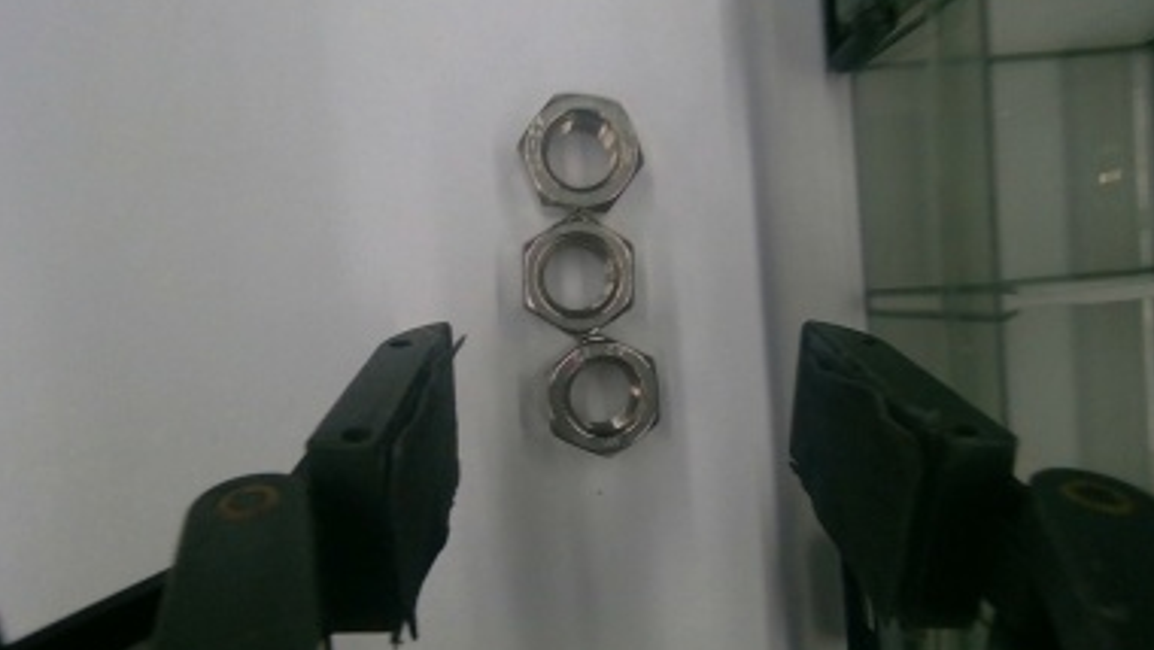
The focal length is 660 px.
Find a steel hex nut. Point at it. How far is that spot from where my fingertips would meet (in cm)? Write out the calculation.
Where the fingertips would meet: pixel (619, 363), depth ≈ 11.2 cm
Steel hex nut: pixel (575, 235), depth ≈ 12.4 cm
Ahead = object depth − fingertip depth = 12.4 − 11.2 = 1.2 cm
Right of the fingertips ≈ -0.7 cm
Down from the fingertips ≈ -2.3 cm
Distance = √(ahead² + right² + down²) = √(1.2² + (-0.7)² + (-2.3)²) = 2.7 cm
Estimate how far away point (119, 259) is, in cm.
13.0
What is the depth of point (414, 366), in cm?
8.3
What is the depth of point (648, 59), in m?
0.133
